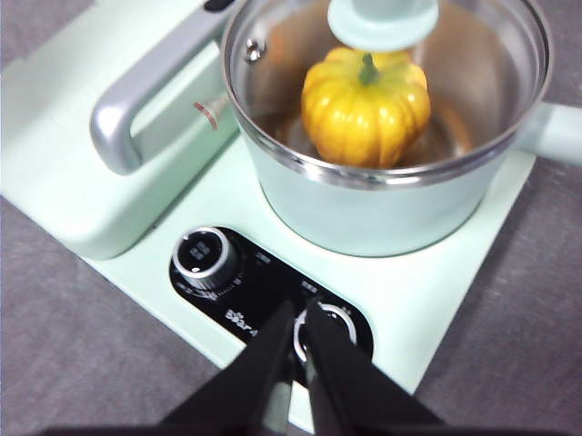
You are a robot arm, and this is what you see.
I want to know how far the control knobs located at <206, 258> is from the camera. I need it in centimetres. Maybe 23.4 centimetres.
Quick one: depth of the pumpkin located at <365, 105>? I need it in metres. The depth is 0.236 metres.
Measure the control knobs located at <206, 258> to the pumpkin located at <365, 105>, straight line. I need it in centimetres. It comes to 12.6 centimetres.
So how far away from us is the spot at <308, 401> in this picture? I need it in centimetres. Estimated at 21.4 centimetres.
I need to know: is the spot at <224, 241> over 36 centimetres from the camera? No.
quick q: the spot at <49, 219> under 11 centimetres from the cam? No.
